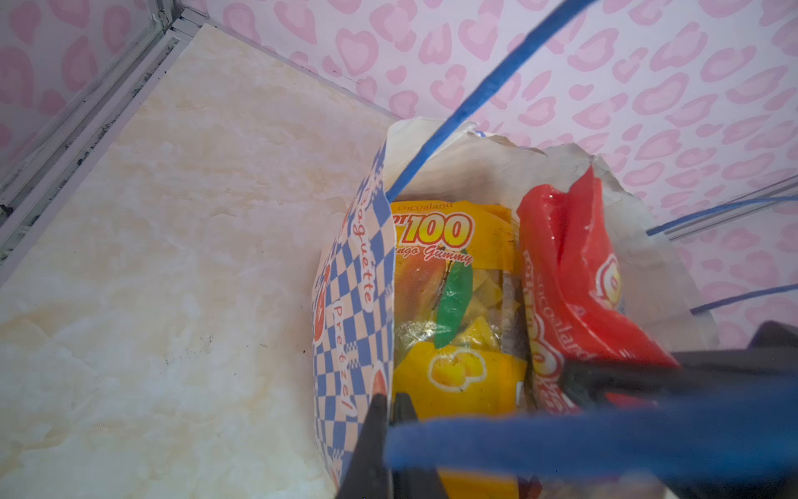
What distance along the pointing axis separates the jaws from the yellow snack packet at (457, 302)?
Ignoring sideways offset, the yellow snack packet at (457, 302) is ahead of the fingertips along the approach axis by 86 mm.

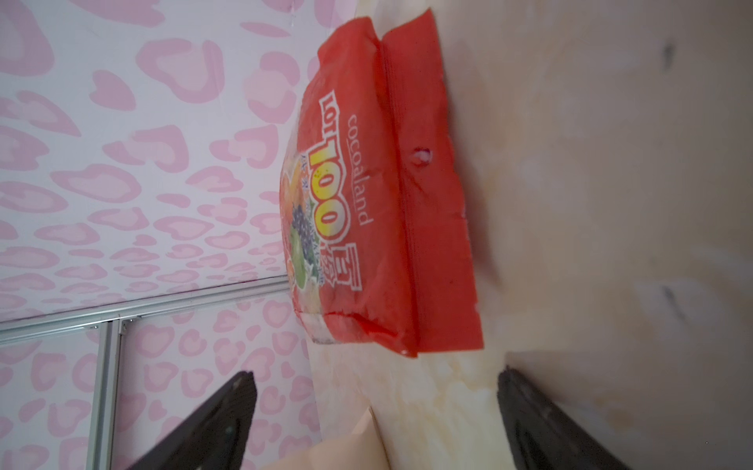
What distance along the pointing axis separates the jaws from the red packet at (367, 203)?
Ignoring sideways offset, the red packet at (367, 203) is ahead of the fingertips along the approach axis by 30 mm.

